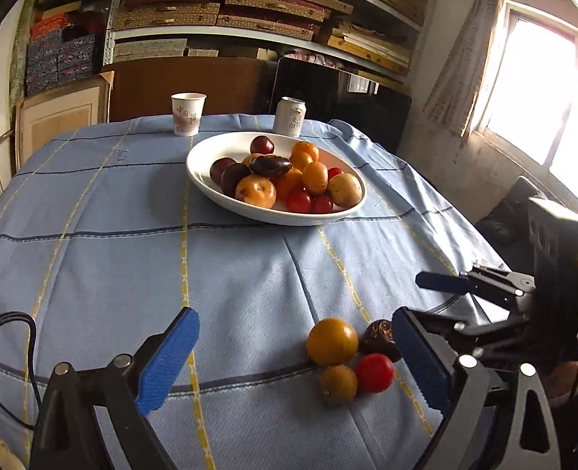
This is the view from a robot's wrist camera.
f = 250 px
Operator: The spot at pixel (226,213) or the spot at pixel (379,404), which one's closer?
Robot: the spot at pixel (379,404)
Operator: How far does the camera sit from the spot at pixel (360,256)? No need to be exact.
Robot: 28 cm
Operator: Find the real distance, not the image one, between the spot at pixel (360,256) and the spot at pixel (379,404). No need to be exact.
Robot: 17 cm
Operator: Is the spot at pixel (293,391) less than 25 cm from the camera?
Robot: yes
Operator: Relative to the camera, is the spot at pixel (424,422) nearer than the spot at pixel (505,229)?
Robot: yes
